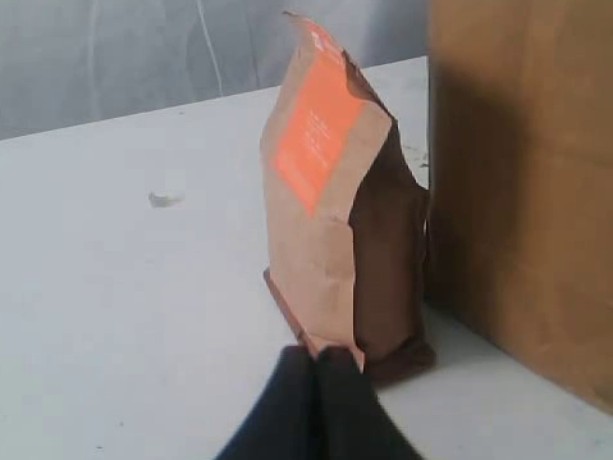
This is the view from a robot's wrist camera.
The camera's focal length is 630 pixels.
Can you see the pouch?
Yes.
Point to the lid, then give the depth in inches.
The camera can't see the lid from here.
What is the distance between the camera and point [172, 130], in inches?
26.3 inches.
